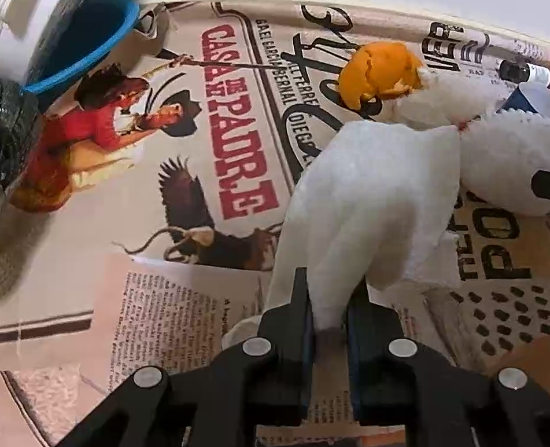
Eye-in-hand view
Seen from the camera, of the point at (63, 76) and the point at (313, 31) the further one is the point at (313, 31).
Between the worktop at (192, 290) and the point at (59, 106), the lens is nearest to the worktop at (192, 290).
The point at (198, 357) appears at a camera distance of 0.180 m.
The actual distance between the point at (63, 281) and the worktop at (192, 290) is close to 0.091 m.
